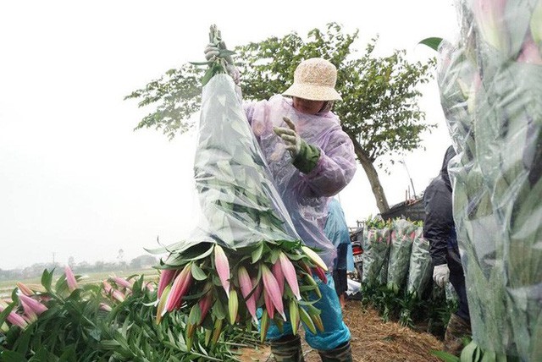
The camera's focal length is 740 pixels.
how long is the thing, the bundle of lilies at (235, 233)
[a] 0.57 m
[b] 1.11 m
=> [b] 1.11 m
How wide is the straw sun hat, so I know how far to open the claw?
[a] 0.14 m
[b] 0.24 m
[c] 0.42 m
=> [b] 0.24 m
In the real world, how wide is the bundle of lilies at (235, 233)?
[a] 0.52 m
[b] 0.93 m
=> [a] 0.52 m
So how far away from us is the rubber boot at (456, 334) in this picture?
[a] 7.04 m
[b] 1.39 m
[c] 4.10 m
[d] 2.38 m
=> [c] 4.10 m
